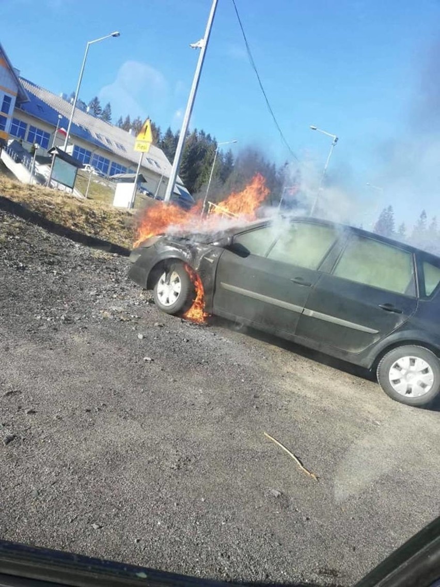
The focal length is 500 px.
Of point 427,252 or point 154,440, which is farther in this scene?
point 427,252

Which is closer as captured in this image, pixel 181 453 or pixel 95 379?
pixel 181 453

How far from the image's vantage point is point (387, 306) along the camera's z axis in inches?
220

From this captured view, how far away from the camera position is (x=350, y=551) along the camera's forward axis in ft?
8.91

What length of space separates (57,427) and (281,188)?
813cm

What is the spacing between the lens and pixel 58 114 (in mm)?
58469

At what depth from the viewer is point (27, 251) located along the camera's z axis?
8305 millimetres

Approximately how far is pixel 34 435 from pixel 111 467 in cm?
56

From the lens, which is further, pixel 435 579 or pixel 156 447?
pixel 156 447

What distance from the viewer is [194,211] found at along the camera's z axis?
10570 millimetres

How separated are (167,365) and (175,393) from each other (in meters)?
0.64

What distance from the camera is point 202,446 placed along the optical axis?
347cm

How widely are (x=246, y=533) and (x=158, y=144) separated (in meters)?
64.5

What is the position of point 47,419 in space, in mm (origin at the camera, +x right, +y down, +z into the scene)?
(-1172, 853, 3367)

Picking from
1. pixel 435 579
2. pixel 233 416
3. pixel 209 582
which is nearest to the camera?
pixel 435 579

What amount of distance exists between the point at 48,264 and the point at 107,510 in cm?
595

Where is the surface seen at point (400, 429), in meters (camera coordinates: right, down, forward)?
(1.70, 1.28, 4.69)

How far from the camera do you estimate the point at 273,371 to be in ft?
17.8

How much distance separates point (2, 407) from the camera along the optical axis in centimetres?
338

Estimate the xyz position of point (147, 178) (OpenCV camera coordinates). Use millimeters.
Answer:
(-8672, -13894, 59750)

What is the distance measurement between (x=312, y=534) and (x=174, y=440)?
3.71 feet

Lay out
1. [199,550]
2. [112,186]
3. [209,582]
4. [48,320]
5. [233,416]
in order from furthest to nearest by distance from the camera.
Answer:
1. [112,186]
2. [48,320]
3. [233,416]
4. [199,550]
5. [209,582]

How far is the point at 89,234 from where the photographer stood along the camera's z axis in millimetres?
12062
